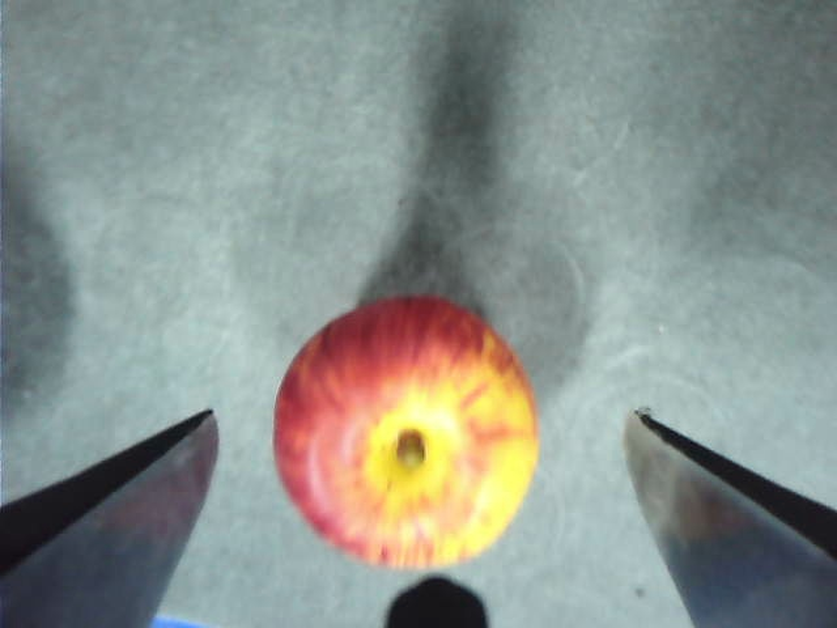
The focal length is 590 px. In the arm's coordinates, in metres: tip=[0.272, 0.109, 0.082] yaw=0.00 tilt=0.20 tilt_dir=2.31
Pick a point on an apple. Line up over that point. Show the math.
Apple: pixel (407, 429)
Spot straight below the gripper: (434, 406)
Offset right in the image ≈ -0.007 m
Offset up in the image ≈ -0.008 m
Image right, in the arm's axes = (cos(yaw), sin(yaw)) = (cos(0.00), sin(0.00)) = (1.000, 0.000)
Image up, in the arm's axes = (-sin(yaw), cos(yaw)) = (0.000, 1.000)
Move = offset right * image right + offset up * image up = -0.007 * (1.000, 0.000) + (-0.008) * (0.000, 1.000) = (-0.007, -0.008) m
Goal = tip + move = (0.272, 0.109) + (-0.007, -0.008) = (0.265, 0.101) m
Distance to move = sqrt((-0.007)^2 + (-0.008)^2) = 0.011 m
Already lined up (within 0.02 m)? 0.011 < 0.02, so yes
